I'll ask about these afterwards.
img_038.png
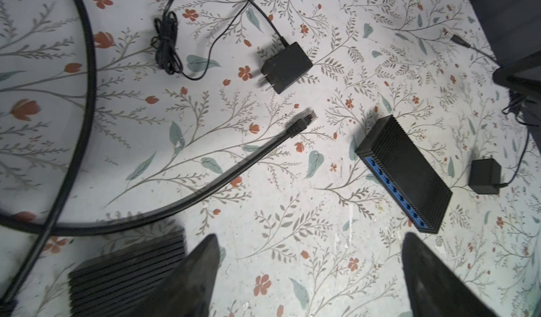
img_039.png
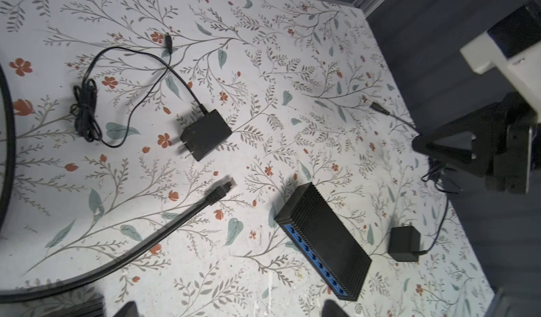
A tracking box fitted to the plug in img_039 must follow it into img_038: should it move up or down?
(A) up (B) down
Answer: A
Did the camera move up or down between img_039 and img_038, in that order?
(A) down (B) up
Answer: A
